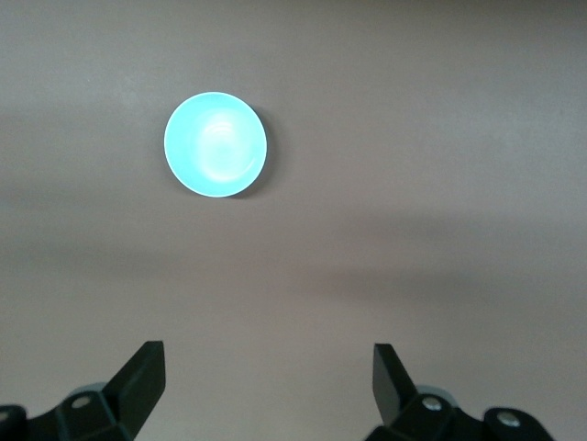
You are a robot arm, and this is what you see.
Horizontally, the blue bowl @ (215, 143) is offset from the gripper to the left.
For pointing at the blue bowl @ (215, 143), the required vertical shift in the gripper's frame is up.
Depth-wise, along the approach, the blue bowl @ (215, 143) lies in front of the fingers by 11.9 inches.
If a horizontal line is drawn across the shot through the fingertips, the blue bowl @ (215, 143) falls above it.
